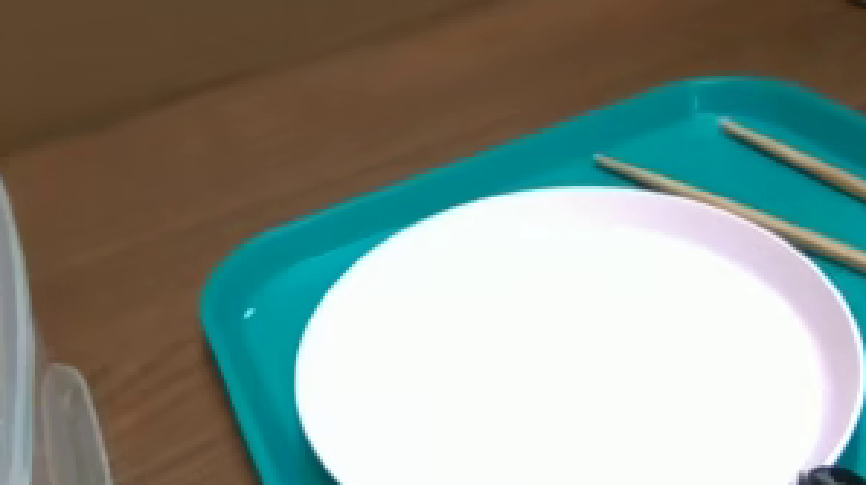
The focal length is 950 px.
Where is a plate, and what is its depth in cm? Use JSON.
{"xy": [582, 352], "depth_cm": 34.0}
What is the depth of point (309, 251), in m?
0.427
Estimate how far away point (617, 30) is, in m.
0.585
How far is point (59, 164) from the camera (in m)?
0.574
